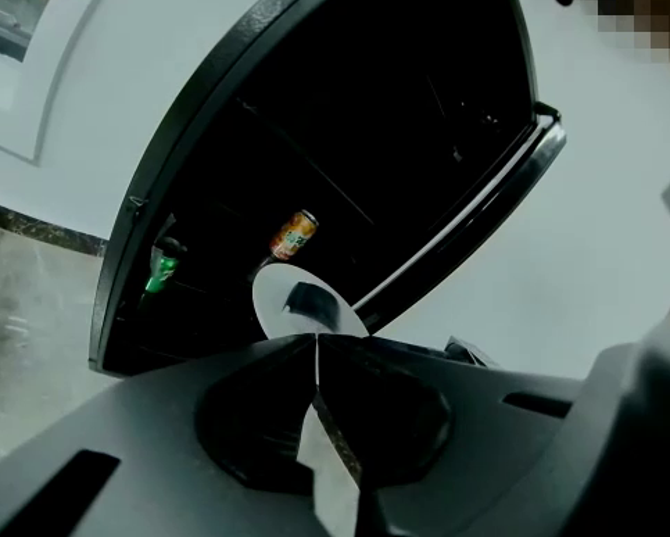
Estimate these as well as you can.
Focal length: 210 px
(1) Compute the norm of the vector from the spot at pixel (247, 53) to the spot at pixel (124, 156). Use centimeters. Roughly is fine.
Solution: Approx. 46 centimetres
(2) Order the spot at pixel (189, 133) and the spot at pixel (158, 108) by distance to the camera: which is closest?
Solution: The spot at pixel (189, 133)
(3) What's the camera depth reading for the spot at pixel (124, 156), in centimeters? Roughly is fine.
Solution: Approx. 29 centimetres
(4) From where this photo was taken, how far away is the spot at pixel (247, 53), in centimeters? Roughly is fine.
Solution: Approx. 9 centimetres
(5) How far does the spot at pixel (135, 197) lie from the point of view of this shot, in centimeters? Roughly is fine.
Solution: Approx. 13 centimetres
(6) Find the distance between the spot at pixel (273, 296) and the camera. Use centimeters. Roughly is fine.
Solution: Approx. 20 centimetres
(7) Compute the depth of the spot at pixel (219, 90) in camera coordinates. Use centimeters. Roughly is fine.
Solution: Approx. 10 centimetres
(8) Tell me the distance between the spot at pixel (158, 108) and the spot at pixel (273, 296). Use centimeters. Roughly is fine.
Solution: Approx. 45 centimetres
